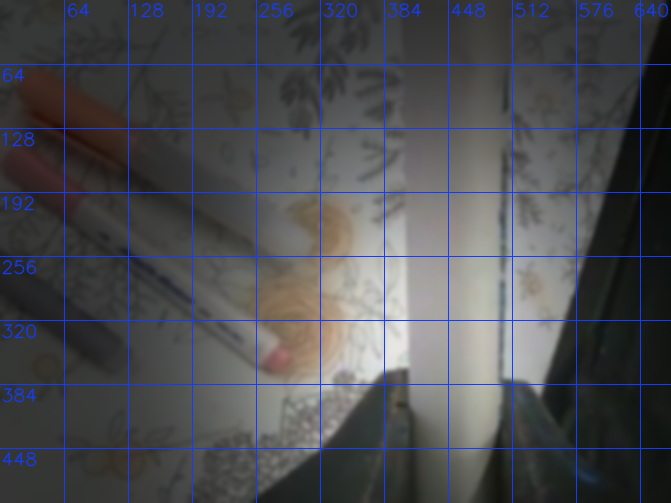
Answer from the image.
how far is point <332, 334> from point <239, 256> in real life 47 mm
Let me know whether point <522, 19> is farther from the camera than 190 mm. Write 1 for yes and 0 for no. 1
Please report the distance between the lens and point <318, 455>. 105 mm
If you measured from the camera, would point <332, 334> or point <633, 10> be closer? point <332, 334>
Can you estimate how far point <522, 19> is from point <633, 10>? 74 mm
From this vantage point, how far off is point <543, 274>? 397 mm
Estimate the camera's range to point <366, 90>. 402 mm
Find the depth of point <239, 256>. 358 mm
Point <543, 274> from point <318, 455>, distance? 307 mm
